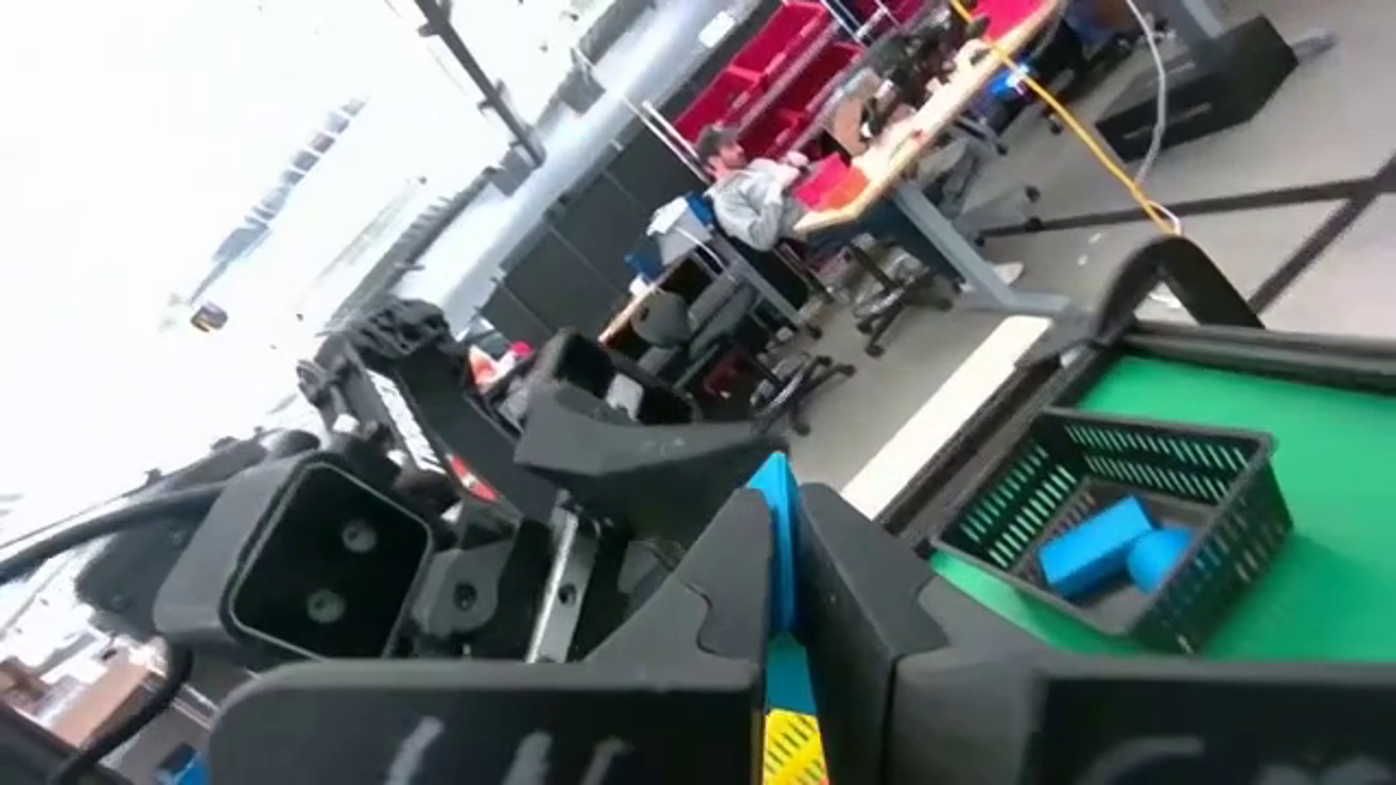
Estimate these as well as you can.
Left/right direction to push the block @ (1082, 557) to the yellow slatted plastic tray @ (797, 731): left.
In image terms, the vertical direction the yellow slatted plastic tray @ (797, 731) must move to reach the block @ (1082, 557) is up.
